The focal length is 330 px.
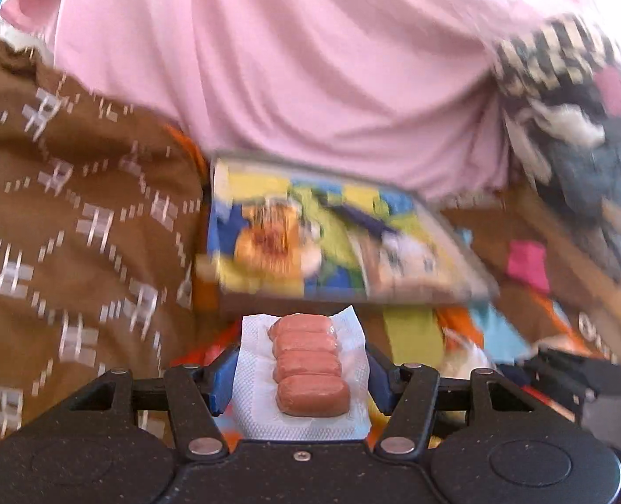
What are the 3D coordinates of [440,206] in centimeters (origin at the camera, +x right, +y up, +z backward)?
(23.5, 8.5, -56.1)

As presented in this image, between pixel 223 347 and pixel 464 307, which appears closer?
pixel 223 347

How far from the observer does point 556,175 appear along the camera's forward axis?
0.450 metres

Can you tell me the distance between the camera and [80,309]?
17.2cm

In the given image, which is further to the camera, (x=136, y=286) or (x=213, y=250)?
(x=213, y=250)

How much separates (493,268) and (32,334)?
526 mm

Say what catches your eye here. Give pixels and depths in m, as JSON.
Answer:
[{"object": "pink cloth", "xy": [298, 80], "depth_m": 0.429}, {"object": "shallow tray", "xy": [451, 243], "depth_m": 0.469}]

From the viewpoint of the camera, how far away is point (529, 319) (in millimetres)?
377

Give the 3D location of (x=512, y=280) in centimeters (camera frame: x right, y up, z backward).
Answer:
(30.3, -3.8, -42.3)

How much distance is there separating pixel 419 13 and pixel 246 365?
58.1cm

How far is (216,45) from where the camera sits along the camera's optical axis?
36.5 cm

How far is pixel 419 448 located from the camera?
5.7 cm

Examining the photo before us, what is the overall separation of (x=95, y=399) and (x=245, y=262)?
0.695 feet

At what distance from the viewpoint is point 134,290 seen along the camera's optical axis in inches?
8.29

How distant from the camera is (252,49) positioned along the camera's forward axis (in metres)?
0.382

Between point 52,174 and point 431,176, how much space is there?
56.5 centimetres

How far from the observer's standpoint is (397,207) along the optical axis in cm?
52.7

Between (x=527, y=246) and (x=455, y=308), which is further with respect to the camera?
(x=527, y=246)
